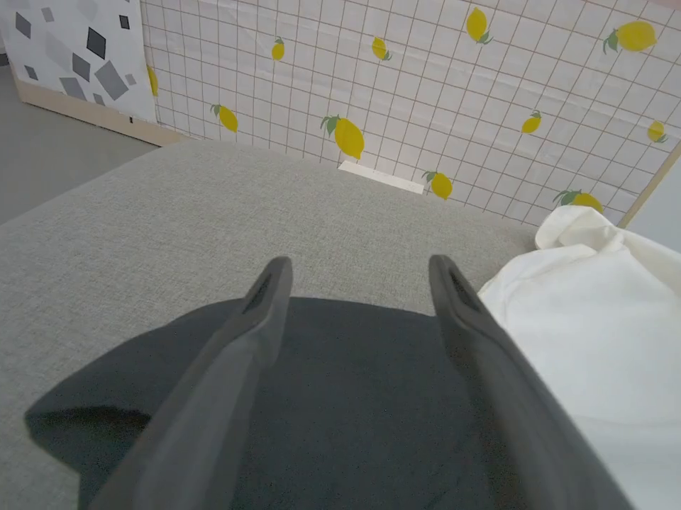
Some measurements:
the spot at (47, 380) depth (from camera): 6 in.
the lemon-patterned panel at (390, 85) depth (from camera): 29 in.
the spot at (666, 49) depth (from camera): 22 in.
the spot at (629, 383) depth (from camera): 8 in.
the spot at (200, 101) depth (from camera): 35 in.
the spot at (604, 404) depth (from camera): 8 in.
